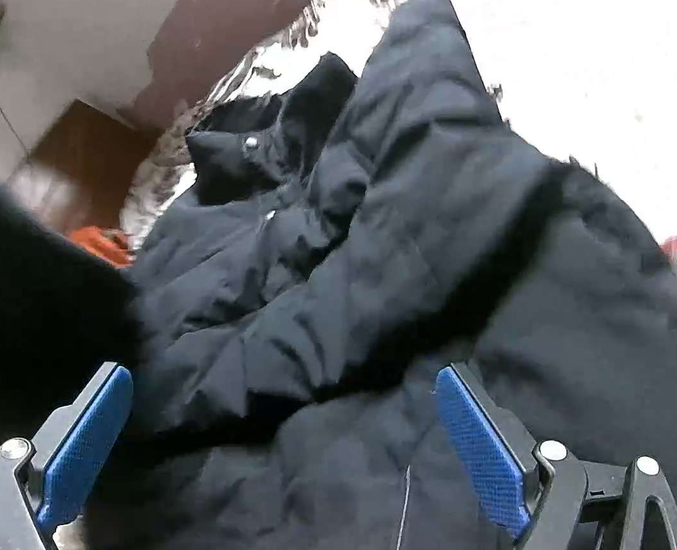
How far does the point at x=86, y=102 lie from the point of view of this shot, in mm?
1270 mm

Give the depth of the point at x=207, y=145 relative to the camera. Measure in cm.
40 cm

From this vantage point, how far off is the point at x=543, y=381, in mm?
111 mm

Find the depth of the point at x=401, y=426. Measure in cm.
15 cm

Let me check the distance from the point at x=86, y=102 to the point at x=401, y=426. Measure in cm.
172 cm

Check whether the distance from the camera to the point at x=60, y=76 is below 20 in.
No

